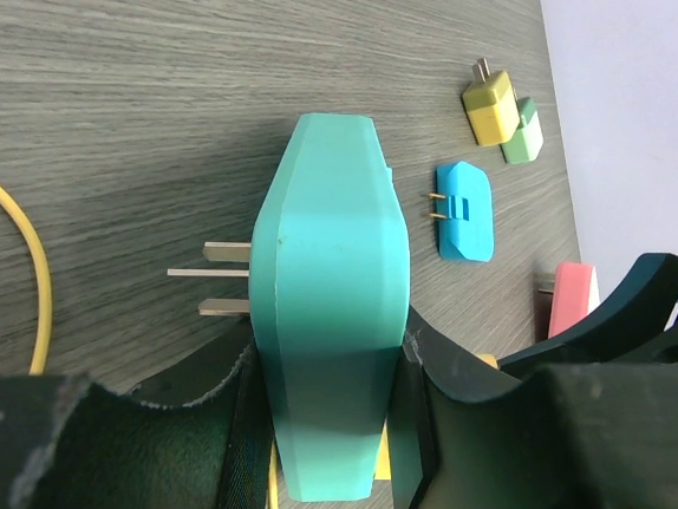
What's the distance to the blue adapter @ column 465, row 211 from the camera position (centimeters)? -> 29.9 centimeters
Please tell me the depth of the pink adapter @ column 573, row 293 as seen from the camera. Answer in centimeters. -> 40.4 centimeters
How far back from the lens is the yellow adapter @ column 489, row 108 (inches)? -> 13.1 inches
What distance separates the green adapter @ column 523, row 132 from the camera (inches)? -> 14.8 inches
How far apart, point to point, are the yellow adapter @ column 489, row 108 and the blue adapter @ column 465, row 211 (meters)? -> 0.089 meters
